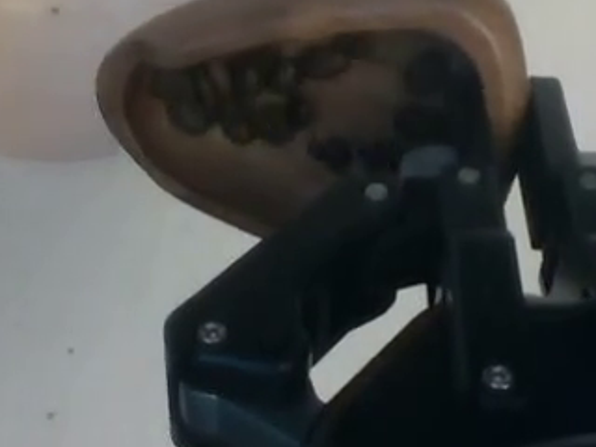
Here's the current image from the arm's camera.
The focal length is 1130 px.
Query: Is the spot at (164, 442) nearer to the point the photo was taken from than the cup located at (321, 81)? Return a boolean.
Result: False
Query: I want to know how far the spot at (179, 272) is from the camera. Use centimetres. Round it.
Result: 45 cm
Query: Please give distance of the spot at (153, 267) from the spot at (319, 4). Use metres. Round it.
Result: 0.26 m
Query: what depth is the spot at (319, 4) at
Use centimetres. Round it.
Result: 20 cm
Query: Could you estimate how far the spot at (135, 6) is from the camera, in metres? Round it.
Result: 0.38 m
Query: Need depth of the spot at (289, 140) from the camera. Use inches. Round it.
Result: 9 in
